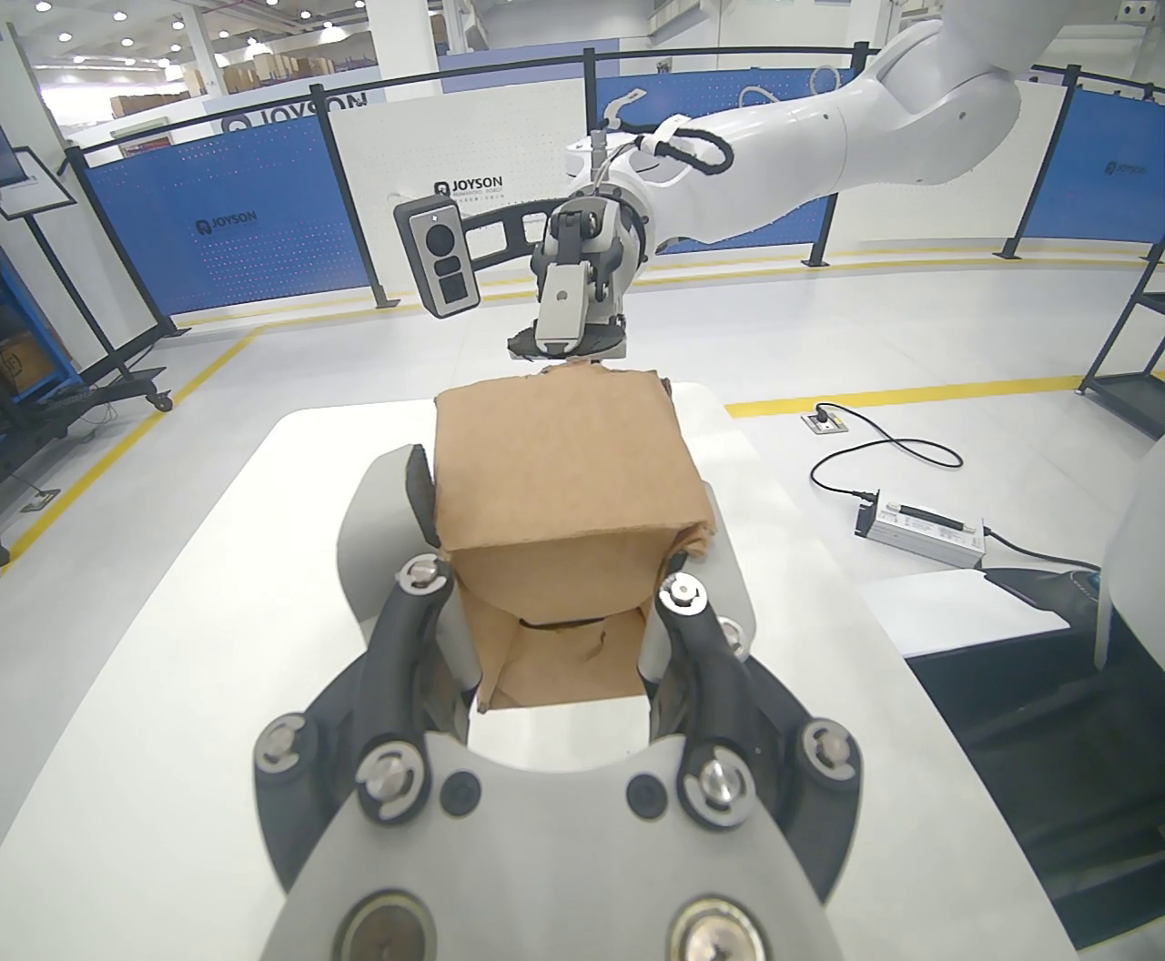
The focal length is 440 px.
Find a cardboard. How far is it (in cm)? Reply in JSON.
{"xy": [568, 481], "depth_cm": 11.7}
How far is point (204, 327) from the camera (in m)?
2.879
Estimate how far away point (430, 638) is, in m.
0.083
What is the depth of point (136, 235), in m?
2.465
